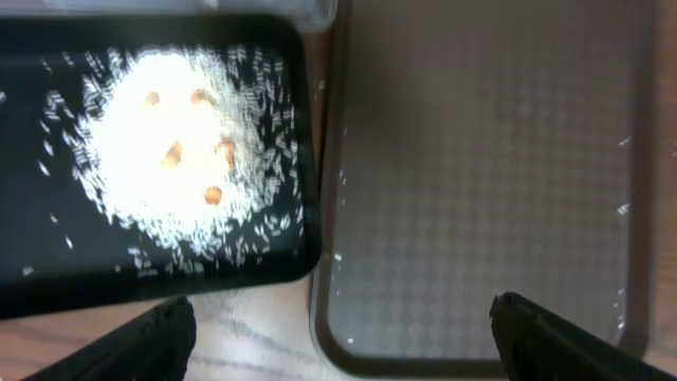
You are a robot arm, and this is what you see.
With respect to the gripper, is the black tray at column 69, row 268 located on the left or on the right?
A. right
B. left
B
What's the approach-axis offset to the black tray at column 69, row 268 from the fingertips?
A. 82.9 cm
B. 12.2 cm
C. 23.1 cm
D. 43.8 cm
B
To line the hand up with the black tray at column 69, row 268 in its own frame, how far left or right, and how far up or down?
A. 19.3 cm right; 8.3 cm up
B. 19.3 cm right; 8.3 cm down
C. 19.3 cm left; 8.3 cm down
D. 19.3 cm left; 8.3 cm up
C
